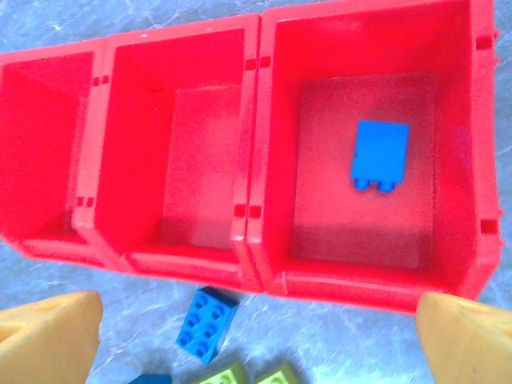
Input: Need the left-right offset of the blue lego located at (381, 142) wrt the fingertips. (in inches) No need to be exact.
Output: It comes to 3 in right.
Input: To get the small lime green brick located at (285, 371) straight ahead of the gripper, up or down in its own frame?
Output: Move the gripper down.
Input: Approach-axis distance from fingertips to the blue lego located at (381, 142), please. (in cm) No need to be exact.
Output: About 13 cm.
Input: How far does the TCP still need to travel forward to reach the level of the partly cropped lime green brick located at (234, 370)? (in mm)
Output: 85 mm forward.
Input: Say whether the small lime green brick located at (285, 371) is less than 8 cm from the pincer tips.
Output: no
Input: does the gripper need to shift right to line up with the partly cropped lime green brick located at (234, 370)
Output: no
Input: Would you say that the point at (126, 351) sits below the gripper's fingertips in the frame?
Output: Yes.
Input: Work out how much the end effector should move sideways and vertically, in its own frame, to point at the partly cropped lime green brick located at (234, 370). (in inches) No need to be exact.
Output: It's 1 in left and 6 in down.
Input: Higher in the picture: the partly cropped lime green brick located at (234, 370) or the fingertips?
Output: The fingertips are higher in the picture.
